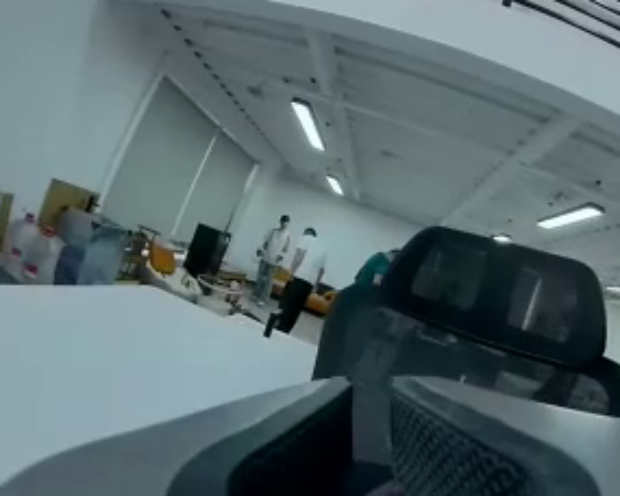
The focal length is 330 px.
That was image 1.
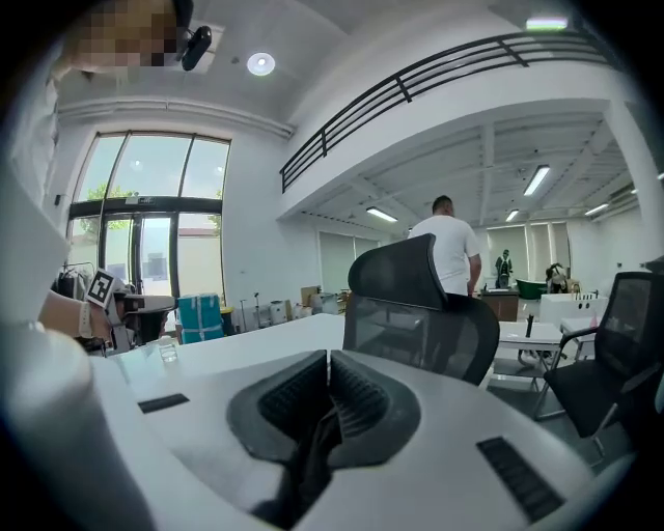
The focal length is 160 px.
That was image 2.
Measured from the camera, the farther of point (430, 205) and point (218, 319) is point (430, 205).
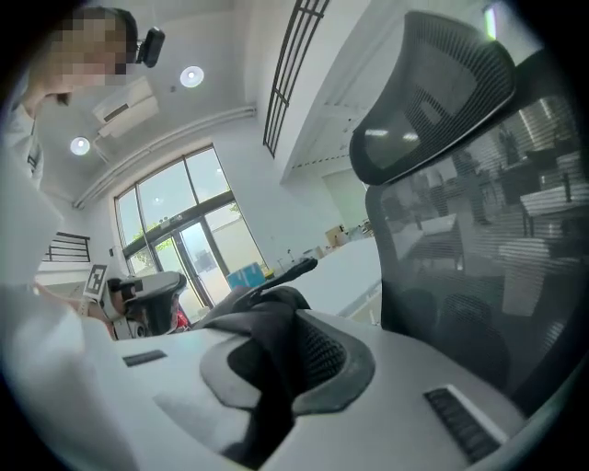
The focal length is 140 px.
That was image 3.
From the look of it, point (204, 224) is 9.8 feet from the camera.
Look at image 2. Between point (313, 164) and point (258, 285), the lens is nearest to point (313, 164).
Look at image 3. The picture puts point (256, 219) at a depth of 10.3 feet.
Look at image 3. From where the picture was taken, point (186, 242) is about 9.3 feet away.
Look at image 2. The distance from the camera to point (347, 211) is 12.3 feet.
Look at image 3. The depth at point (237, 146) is 10.0 feet.
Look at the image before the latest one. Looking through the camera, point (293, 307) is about 11.5 feet away.
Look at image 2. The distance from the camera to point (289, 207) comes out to 9.1 feet.
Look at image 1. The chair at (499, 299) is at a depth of 1.5 feet.
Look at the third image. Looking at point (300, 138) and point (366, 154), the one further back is point (300, 138).
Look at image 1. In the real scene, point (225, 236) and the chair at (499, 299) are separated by 15.4 feet, point to point.
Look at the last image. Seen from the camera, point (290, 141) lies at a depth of 6.7 feet.
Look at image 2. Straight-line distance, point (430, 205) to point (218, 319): 15.6 feet.
